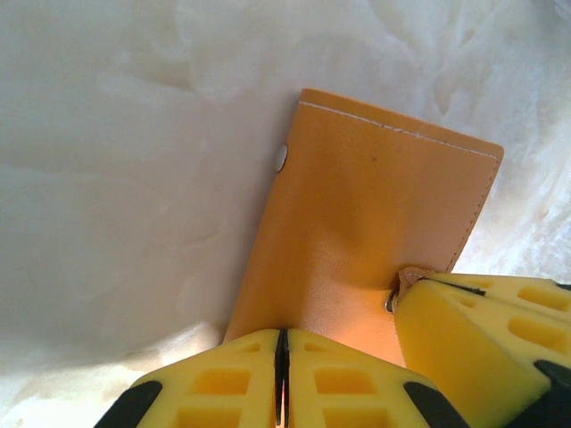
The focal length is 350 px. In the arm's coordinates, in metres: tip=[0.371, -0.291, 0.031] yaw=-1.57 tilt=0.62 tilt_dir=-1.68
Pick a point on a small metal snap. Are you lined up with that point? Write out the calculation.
Small metal snap: pixel (390, 304)
Spot straight below the gripper: (253, 311)
Error right in the image ≈ 0.034 m
Error up in the image ≈ 0.002 m
Image right, in the arm's axes = (cos(yaw), sin(yaw)) = (cos(-1.57), sin(-1.57)) = (0.001, -1.000)
Image up, in the arm's axes = (-sin(yaw), cos(yaw)) = (1.000, 0.001)
Move = error right * image right + error up * image up = 0.034 * (0.001, -1.000) + 0.002 * (1.000, 0.001) = (0.002, -0.034) m
Goal = tip + move = (0.371, -0.291) + (0.002, -0.034) = (0.373, -0.325) m
Length of the move = sqrt(0.002^2 + (-0.034)^2) = 0.034 m
Lined up (within 0.02 m)? 0.034 >= 0.02, so no
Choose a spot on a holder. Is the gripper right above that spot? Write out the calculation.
Holder: pixel (357, 205)
Spot straight below the gripper: (253, 311)
Error right in the image ≈ 0.021 m
Error up in the image ≈ 0.037 m
Image right, in the arm's axes = (cos(yaw), sin(yaw)) = (cos(-1.57), sin(-1.57)) = (0.001, -1.000)
Image up, in the arm's axes = (-sin(yaw), cos(yaw)) = (1.000, 0.001)
Move = error right * image right + error up * image up = 0.021 * (0.001, -1.000) + 0.037 * (1.000, 0.001) = (0.037, -0.021) m
Goal = tip + move = (0.371, -0.291) + (0.037, -0.021) = (0.408, -0.312) m
Length of the move = sqrt(0.037^2 + (-0.021)^2) = 0.043 m
Lined up (within 0.02 m)? 0.043 >= 0.02, so no
